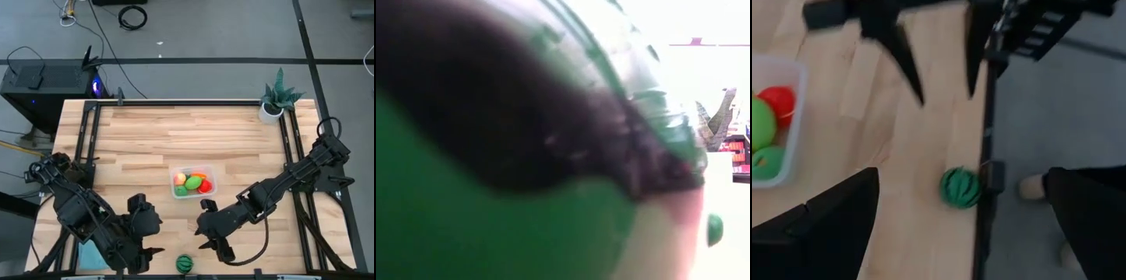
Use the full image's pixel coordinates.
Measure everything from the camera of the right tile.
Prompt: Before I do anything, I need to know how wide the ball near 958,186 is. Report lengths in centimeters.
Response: 6.1 cm.

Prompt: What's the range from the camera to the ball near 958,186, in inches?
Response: 15.9 in.

